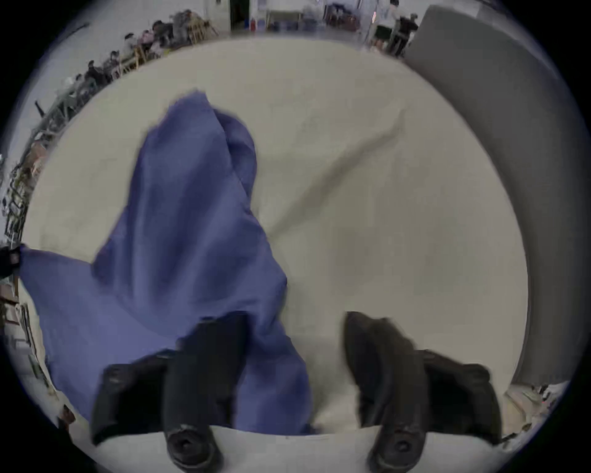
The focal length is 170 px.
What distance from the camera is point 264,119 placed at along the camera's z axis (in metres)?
0.181

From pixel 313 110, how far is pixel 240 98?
10.9cm

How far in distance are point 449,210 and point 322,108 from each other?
21.2 centimetres

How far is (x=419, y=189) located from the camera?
16.5 centimetres

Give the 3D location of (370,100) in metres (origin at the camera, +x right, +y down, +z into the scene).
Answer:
(0.128, -0.231, 0.220)

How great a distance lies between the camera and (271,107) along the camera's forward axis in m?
0.190

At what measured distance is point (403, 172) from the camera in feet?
0.555

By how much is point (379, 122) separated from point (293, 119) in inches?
4.91

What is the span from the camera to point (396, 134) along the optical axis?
19.2 cm

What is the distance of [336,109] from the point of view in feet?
0.648

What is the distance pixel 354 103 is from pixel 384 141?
3.59 inches

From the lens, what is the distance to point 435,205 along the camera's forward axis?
0.162 meters

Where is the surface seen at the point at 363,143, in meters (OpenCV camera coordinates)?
(0.079, -0.109, 0.176)

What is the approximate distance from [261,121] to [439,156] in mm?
265

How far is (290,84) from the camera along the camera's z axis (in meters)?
0.217

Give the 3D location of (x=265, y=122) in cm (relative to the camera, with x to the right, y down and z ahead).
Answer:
(-3.6, -13.7, 17.9)

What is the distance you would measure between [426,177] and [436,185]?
18mm

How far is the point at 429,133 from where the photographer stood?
21.0 cm
